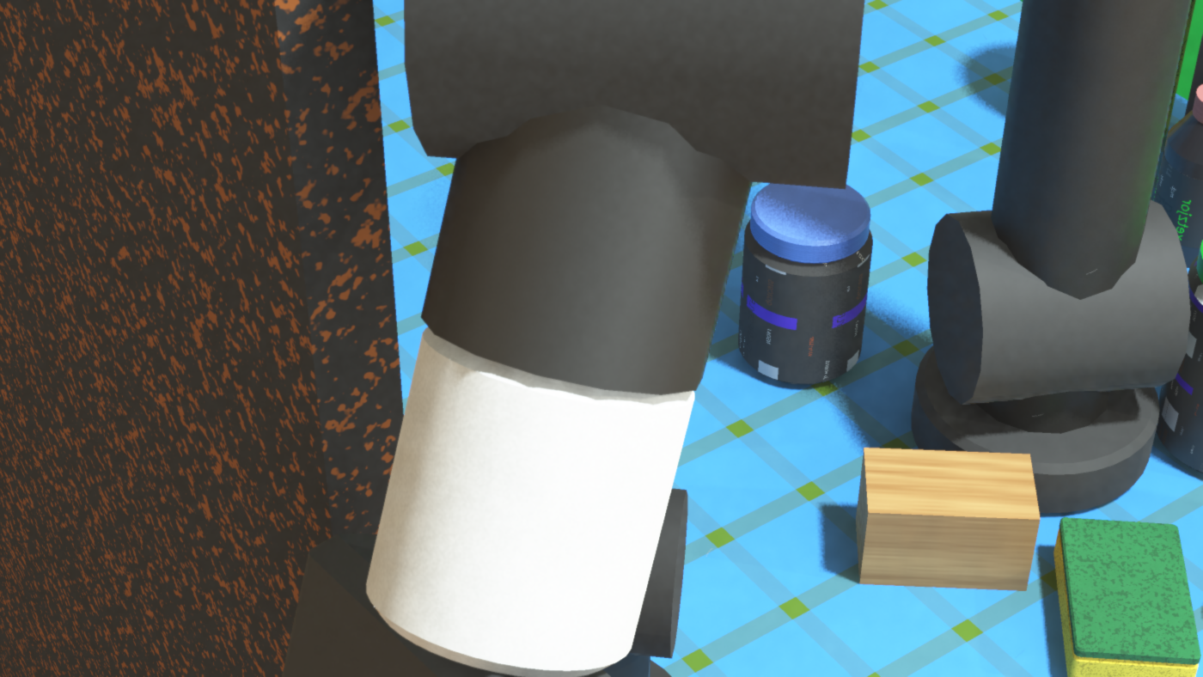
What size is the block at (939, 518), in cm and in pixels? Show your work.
Actual size ≈ 8.8 cm
Edge pixels: (856, 515), (1039, 523)
Size in pixels = √((1039 - 856)² + (523 - 515)²) = 183 px
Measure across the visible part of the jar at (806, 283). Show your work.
Actual size ≈ 6.8 cm
Edge pixels: (741, 279), (867, 287)
Size in pixels = √((867 - 741)² + (287 - 279)²) = 126 px
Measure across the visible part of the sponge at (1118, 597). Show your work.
Actual size ≈ 6.2 cm
Edge pixels: (1059, 604), (1188, 590)
Size in pixels = √((1188 - 1059)² + (604 - 590)²) = 130 px
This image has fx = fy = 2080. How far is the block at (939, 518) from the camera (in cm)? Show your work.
Distance = focal length × actual size / size in pixels = 2080 × 8.8 / 183 = 100.0 cm
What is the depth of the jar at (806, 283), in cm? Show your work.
Distance = focal length × actual size / size in pixels = 2080 × 6.8 / 126 = 112.3 cm
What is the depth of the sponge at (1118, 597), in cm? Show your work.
Distance = focal length × actual size / size in pixels = 2080 × 6.2 / 130 = 99.2 cm
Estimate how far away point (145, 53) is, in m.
0.445
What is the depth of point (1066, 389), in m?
1.044
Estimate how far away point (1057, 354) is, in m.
1.020
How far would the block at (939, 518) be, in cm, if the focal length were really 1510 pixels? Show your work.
Distance = focal length × actual size / size in pixels = 1510 × 8.8 / 183 = 72.6 cm
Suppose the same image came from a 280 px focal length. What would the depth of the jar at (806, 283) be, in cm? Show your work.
Distance = focal length × actual size / size in pixels = 280 × 6.8 / 126 = 15.1 cm
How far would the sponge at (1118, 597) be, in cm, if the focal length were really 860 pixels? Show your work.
Distance = focal length × actual size / size in pixels = 860 × 6.2 / 130 = 41.0 cm
